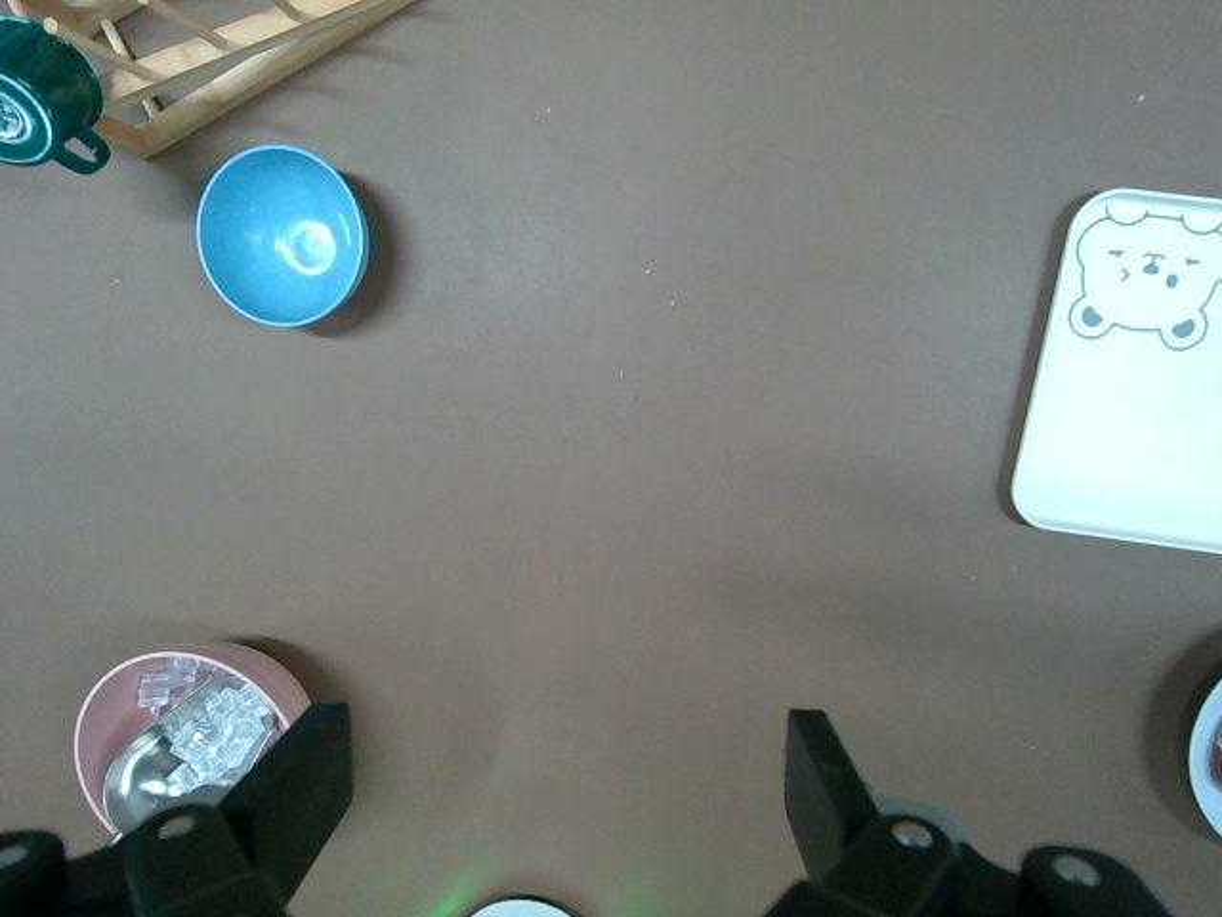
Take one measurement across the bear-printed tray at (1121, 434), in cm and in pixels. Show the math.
True size ≈ 27.4 cm
Edge pixels: (1116, 190), (1116, 537)
Size in pixels = 537 - 190 = 347 px
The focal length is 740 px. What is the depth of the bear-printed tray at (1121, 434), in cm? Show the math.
Depth = focal length · true size / size in pixels = 740 · 27.4 / 347 = 58.4 cm
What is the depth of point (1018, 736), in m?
0.64
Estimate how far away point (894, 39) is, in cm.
56.1
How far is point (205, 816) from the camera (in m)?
0.11
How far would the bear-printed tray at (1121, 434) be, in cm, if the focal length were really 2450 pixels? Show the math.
Depth = focal length · true size / size in pixels = 2450 · 27.4 / 347 = 193.5 cm
